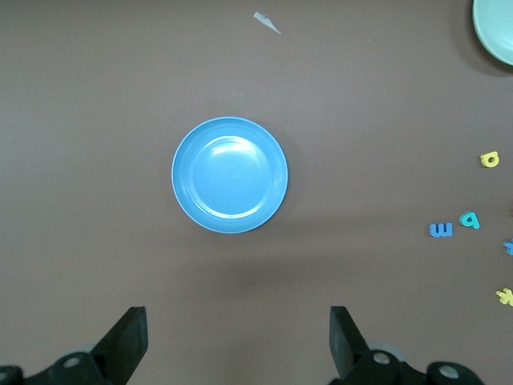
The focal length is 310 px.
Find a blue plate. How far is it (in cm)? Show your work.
Location: (228, 170)
Edges: (188, 133), (271, 216)
Size in pixels = sqrt((271 - 188)^2 + (216 - 133)^2) = 117 px
Physical size: about 19.8 cm
Depth = focal length * physical size / size in pixels = 310 * 19.8 / 117 = 52.5 cm
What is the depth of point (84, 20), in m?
0.53
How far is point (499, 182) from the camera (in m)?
0.53
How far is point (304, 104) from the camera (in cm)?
53.0
